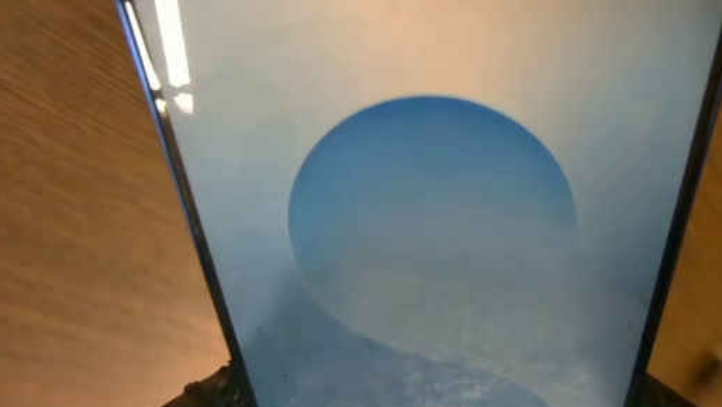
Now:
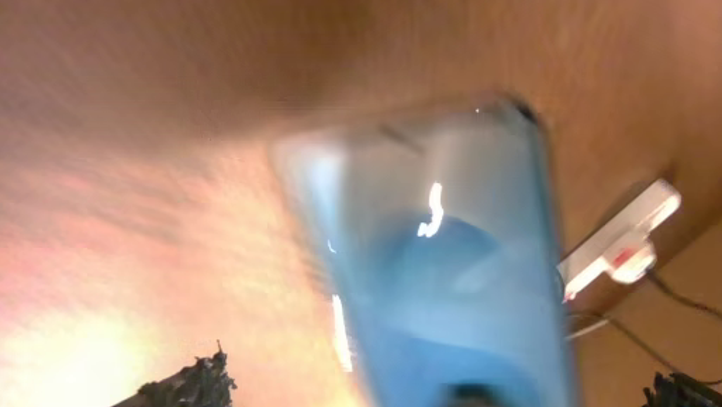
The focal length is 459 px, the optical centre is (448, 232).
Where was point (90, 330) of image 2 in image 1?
out of view
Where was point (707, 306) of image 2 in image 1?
out of view
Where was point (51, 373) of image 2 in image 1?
out of view
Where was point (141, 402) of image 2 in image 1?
on the gripper
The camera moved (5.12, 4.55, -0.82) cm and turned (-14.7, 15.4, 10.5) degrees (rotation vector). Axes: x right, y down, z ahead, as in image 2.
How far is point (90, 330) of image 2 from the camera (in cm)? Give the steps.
Match in image 1: out of view, so can't triangulate
Depth ≈ 21.9 cm
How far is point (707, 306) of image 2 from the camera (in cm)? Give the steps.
Match in image 1: out of view, so can't triangulate
Depth ≈ 76.2 cm
